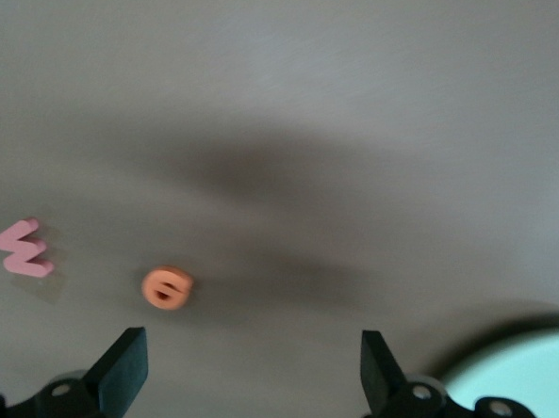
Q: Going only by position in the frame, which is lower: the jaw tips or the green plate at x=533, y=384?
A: The green plate at x=533, y=384
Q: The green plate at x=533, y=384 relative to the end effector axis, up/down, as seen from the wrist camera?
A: 6.2 cm down
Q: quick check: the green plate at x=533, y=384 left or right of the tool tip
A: Right
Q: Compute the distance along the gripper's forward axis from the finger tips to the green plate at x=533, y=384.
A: ~5.8 cm
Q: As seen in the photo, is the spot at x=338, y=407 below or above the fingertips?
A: Below
